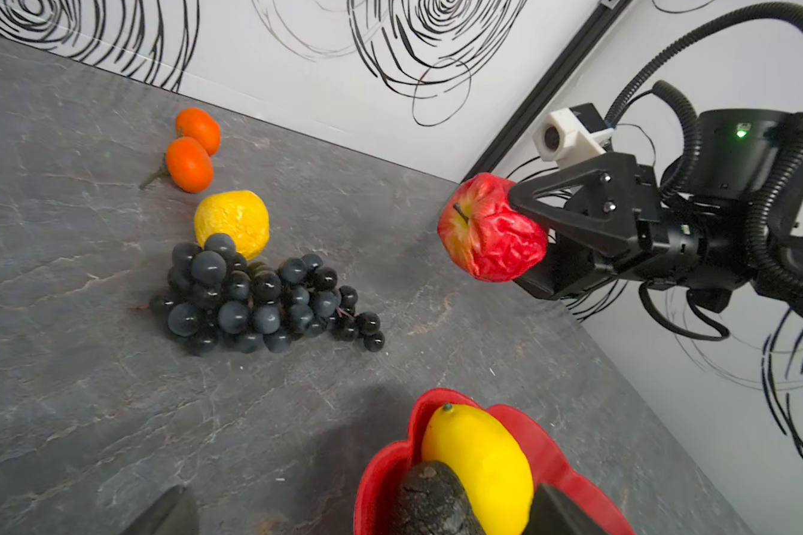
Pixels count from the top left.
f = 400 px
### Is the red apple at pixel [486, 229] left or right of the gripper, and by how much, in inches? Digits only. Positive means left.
-3.2

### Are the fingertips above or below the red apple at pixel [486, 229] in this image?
Below.

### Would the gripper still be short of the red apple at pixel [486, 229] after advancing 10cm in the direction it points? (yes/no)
Yes.

